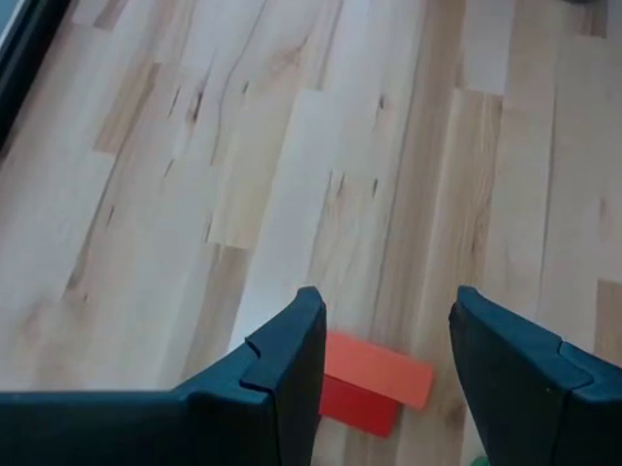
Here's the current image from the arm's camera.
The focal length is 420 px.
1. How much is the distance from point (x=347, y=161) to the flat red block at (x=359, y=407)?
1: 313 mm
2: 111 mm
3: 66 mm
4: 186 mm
4
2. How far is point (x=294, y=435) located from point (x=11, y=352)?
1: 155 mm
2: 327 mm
2
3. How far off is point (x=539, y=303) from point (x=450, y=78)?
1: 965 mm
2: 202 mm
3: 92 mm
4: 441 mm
2
